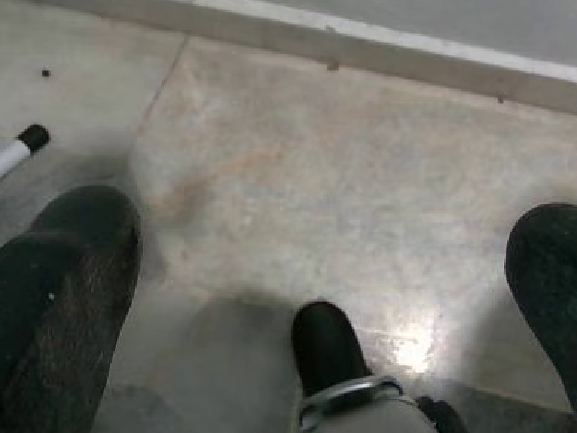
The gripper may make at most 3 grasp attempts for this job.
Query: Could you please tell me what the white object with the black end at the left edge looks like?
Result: It looks like a marker pen with a white body and a black end.
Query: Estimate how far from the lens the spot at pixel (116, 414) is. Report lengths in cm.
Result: 66.0 cm.
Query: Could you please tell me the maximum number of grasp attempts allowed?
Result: 3 attempts
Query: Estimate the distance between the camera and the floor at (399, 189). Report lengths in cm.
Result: 68.0 cm.
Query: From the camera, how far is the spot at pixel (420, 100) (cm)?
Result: 68.8 cm.
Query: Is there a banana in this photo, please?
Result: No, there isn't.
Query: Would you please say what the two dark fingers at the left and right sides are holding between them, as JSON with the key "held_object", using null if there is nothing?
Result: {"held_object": null}
